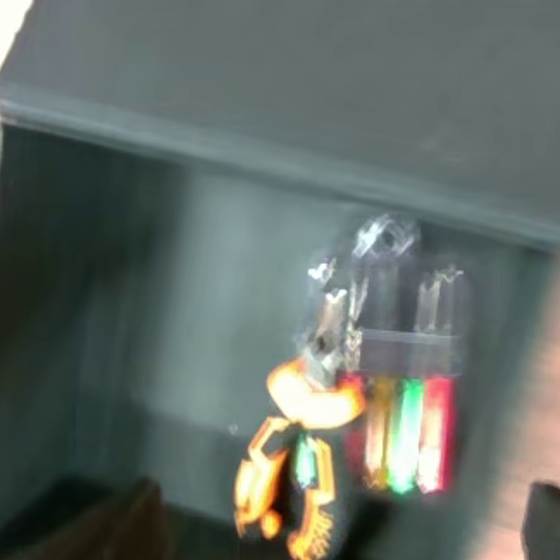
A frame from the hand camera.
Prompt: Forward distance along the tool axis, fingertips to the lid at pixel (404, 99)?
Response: 5.0 inches

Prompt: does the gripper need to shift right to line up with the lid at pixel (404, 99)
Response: yes

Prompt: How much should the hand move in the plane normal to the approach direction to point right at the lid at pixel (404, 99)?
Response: right 0.7 inches; up 2.2 inches

